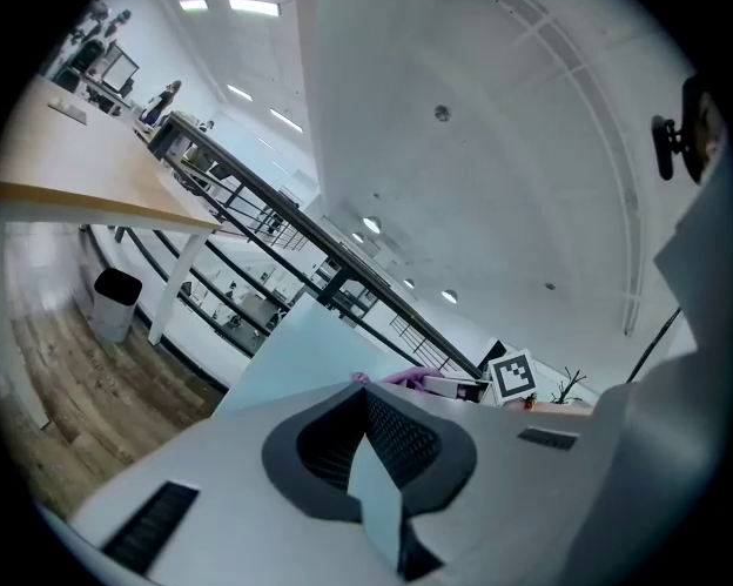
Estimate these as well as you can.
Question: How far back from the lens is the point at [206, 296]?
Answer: approx. 2.97 m

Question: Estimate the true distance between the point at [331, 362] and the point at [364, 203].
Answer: approx. 5.32 m

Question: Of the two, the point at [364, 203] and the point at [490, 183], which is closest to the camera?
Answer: the point at [490, 183]

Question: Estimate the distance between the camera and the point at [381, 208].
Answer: approx. 4.71 m

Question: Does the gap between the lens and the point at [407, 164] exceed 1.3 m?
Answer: yep

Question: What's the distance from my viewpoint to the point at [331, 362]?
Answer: approx. 0.42 m

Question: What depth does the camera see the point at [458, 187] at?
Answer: approx. 2.70 m

